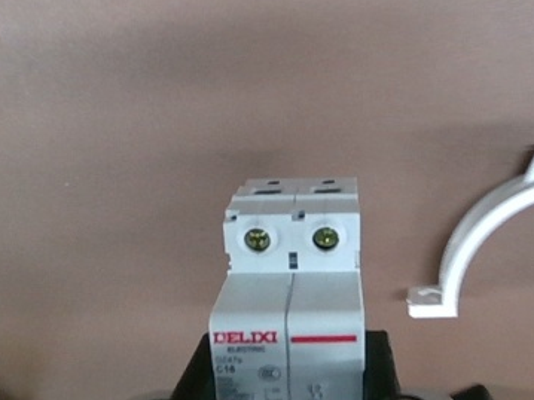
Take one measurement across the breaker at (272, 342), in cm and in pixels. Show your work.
Physical span ≈ 3.5 cm
Endpoints: (211, 342), (363, 342)
Span in pixels = 363 - 211 = 152 px
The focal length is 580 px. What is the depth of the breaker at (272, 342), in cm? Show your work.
Depth = focal length · physical span / span in pixels = 580 · 3.5 / 152 = 13.4 cm
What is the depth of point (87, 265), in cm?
30.1
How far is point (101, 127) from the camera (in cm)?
27.9
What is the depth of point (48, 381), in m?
0.33
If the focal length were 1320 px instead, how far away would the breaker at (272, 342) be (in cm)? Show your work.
Depth = focal length · physical span / span in pixels = 1320 · 3.5 / 152 = 30.4 cm
